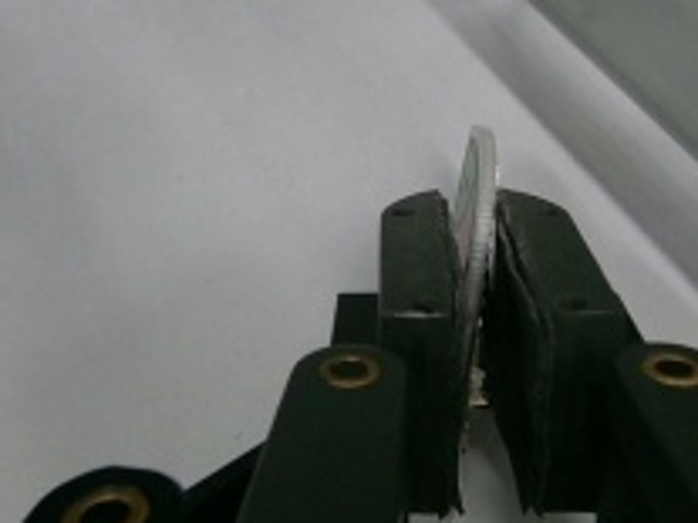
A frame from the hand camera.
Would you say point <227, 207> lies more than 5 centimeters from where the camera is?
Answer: yes
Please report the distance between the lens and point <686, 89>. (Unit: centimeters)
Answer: Looks like 10.3 centimeters.
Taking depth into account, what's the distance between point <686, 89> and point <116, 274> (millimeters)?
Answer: My estimate is 94 millimeters.
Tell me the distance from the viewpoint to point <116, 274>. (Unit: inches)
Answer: Estimated at 4.9 inches.
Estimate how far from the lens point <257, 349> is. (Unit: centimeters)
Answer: 11.5 centimeters from the camera.
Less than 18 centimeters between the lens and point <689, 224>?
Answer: yes
